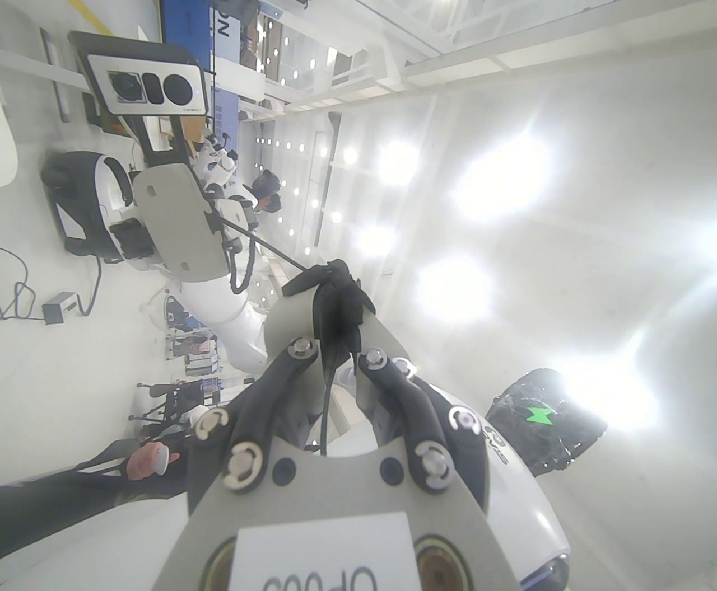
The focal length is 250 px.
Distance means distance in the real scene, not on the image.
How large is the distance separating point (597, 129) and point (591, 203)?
0.858 m

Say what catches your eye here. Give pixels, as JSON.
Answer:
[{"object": "strap", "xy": [270, 249]}]

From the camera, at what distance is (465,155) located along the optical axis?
153.24 inches

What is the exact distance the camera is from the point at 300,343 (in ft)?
0.310

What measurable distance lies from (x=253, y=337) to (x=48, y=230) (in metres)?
1.984

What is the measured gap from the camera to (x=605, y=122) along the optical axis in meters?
2.794

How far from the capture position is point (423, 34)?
436.4 cm

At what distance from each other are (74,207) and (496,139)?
468.5cm

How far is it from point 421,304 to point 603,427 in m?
4.083

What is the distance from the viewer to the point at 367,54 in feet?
15.520

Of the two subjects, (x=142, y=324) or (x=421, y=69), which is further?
(x=421, y=69)

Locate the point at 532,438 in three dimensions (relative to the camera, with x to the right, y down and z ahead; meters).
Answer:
(0.359, 0.276, 0.476)

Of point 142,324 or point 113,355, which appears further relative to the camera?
point 142,324

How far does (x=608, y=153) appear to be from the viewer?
9.052 ft

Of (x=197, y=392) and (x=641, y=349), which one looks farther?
(x=197, y=392)

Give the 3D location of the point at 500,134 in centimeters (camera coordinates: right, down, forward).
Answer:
(221.7, -226.8, 355.6)

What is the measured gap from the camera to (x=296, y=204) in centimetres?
709.9

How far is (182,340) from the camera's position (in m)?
4.293
